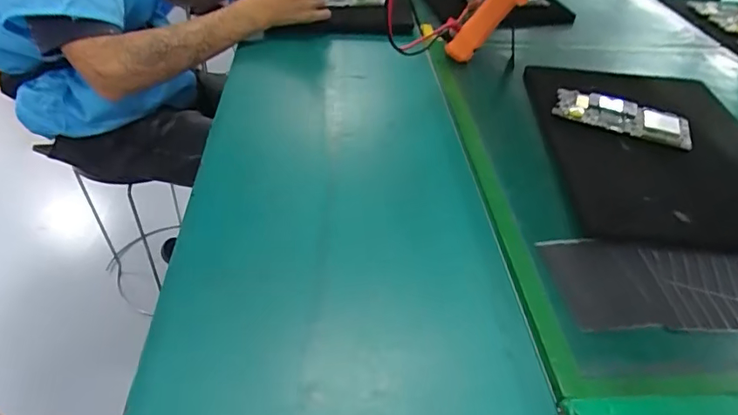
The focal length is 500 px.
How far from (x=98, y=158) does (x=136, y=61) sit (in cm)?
29.6

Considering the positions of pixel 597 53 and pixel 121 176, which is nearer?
pixel 597 53

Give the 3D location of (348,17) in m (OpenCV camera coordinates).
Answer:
(-0.030, -0.280, 0.734)

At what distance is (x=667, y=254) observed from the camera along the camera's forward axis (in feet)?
1.434

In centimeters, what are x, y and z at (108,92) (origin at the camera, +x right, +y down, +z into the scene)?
(-34.7, -15.3, 66.3)

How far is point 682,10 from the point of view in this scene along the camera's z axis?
810 millimetres

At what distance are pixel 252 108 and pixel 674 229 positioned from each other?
556 mm

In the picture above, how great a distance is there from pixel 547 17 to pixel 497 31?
0.127 m

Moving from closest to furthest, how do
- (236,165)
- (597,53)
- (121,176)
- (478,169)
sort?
(478,169) → (597,53) → (236,165) → (121,176)

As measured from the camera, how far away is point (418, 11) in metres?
0.843

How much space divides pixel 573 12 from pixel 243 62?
1.698 feet

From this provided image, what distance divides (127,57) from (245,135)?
0.200 metres

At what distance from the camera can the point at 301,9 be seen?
693 mm

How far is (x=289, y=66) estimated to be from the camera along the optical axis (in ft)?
2.243

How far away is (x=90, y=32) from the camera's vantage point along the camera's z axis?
61.2 centimetres

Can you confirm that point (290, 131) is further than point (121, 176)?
No

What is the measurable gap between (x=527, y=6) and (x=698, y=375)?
0.541 meters

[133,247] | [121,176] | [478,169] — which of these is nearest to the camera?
[478,169]

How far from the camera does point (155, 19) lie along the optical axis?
84.4 cm

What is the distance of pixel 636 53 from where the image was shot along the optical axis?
707 millimetres

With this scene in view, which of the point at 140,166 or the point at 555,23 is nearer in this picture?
the point at 555,23

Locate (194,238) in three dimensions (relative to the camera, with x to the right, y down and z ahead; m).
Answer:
(-0.339, 0.060, 0.964)

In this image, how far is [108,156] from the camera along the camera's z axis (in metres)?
0.855
